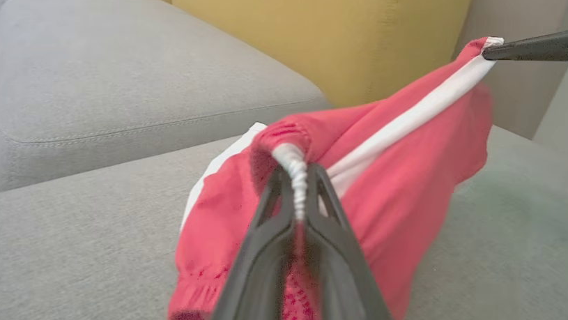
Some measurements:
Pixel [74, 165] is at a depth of 43.9 centimeters.
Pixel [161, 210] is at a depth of 26.9 centimeters.
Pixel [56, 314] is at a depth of 18.7 centimeters.
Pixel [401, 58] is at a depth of 69.0 centimeters.
